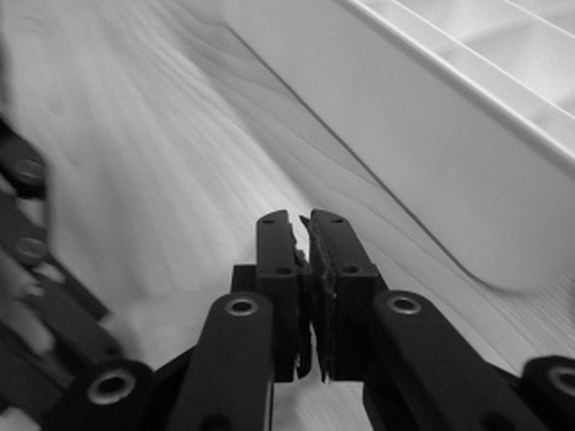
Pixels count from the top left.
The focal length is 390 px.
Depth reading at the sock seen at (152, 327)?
15.1 cm.
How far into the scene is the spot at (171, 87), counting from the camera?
24.5 cm.
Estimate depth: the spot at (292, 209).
19.4 cm.
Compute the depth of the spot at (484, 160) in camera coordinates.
14.6 cm.
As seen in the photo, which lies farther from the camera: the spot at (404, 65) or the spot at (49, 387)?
The spot at (404, 65).
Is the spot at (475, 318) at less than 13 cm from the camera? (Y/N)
N.
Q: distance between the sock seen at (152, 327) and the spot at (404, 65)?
14.4 cm.
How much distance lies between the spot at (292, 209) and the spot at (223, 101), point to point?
9.2 cm.
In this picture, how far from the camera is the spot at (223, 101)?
24.0 cm.
